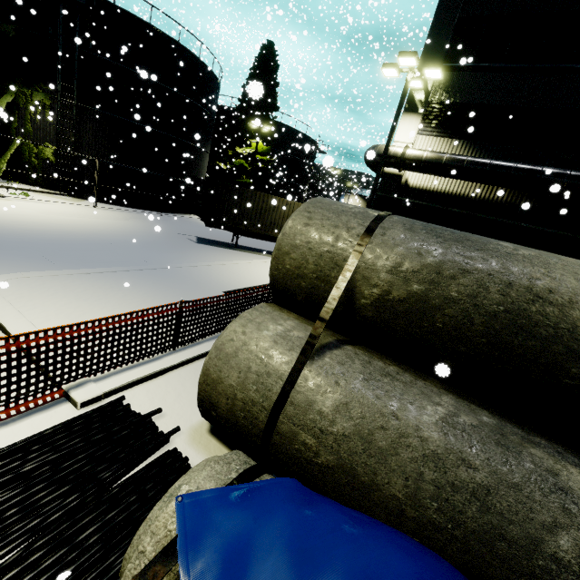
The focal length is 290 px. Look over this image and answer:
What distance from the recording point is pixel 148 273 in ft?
31.7

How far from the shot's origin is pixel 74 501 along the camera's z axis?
9.84ft

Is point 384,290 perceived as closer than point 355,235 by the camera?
Yes

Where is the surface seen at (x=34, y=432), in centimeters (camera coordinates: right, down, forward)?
(-325, 181, 369)

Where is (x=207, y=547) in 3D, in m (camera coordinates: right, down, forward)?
(-0.39, 1.21, 1.36)

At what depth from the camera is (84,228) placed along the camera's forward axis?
1410cm

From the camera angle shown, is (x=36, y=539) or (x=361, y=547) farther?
(x=36, y=539)

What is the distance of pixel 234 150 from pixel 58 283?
106ft

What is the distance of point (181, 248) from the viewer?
15.2 meters

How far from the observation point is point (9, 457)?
3.27 meters

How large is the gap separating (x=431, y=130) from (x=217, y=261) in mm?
11830

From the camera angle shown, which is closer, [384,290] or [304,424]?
[304,424]

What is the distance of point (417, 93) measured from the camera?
1368 cm

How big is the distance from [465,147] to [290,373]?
575 inches

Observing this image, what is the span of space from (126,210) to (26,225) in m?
9.15

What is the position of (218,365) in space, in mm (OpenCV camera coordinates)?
(-935, 983, 3783)

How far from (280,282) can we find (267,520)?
3.19 m

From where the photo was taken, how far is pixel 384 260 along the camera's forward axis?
11.9ft

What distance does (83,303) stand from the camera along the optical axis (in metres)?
6.74

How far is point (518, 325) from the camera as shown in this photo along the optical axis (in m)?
2.94

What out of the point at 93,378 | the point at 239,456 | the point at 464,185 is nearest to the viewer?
the point at 239,456

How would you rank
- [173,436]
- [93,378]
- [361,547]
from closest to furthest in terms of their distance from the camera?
[361,547]
[173,436]
[93,378]

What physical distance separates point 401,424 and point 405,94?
13979mm
